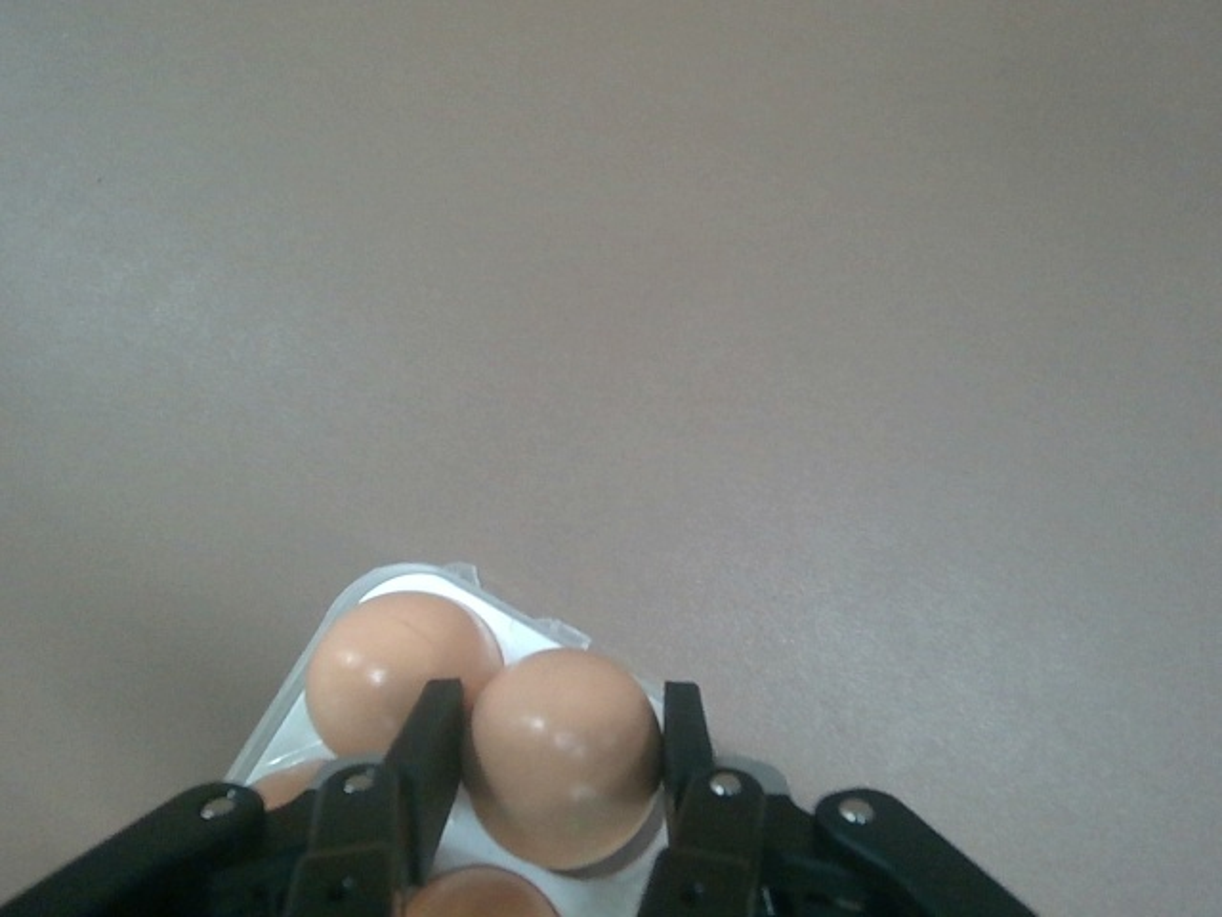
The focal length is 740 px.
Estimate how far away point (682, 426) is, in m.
0.230
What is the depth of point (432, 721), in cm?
14.1
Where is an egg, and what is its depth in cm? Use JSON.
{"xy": [396, 640], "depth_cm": 15.8}
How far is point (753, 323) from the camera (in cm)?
23.9
